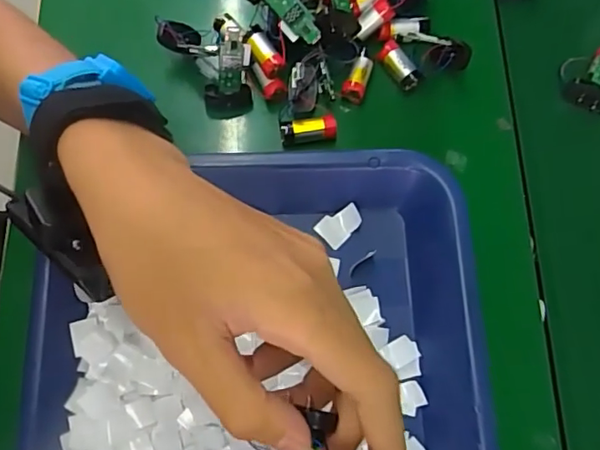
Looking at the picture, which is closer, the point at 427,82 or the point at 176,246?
the point at 176,246

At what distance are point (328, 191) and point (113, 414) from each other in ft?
0.600

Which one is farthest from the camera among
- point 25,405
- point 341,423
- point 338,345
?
point 25,405

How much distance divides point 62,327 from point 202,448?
107 millimetres

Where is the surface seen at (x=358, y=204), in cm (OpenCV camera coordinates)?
(3.7, -1.3, 34.1)

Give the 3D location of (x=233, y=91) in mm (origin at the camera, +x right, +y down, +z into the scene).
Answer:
(-45, -90, 358)

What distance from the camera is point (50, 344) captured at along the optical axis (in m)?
0.300

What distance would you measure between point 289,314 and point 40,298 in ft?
0.640

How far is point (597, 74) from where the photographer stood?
368 mm

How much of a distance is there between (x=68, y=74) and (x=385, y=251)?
20.9 cm

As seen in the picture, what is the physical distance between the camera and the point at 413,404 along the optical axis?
0.315 metres

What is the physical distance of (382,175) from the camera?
33.1 cm

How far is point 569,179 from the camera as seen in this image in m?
0.469

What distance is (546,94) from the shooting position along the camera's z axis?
44.4 centimetres

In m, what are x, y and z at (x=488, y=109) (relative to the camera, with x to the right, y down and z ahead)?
(0.130, -0.079, 0.375)

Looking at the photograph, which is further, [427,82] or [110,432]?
[427,82]

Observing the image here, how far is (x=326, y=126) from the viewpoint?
35.6 cm

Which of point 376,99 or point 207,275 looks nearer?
point 207,275

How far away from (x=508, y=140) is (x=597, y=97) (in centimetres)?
6.2

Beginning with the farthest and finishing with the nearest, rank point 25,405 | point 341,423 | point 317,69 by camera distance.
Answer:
point 317,69 > point 25,405 > point 341,423

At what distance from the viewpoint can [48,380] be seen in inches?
11.65

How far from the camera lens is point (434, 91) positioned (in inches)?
14.94

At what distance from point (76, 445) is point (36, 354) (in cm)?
5.6
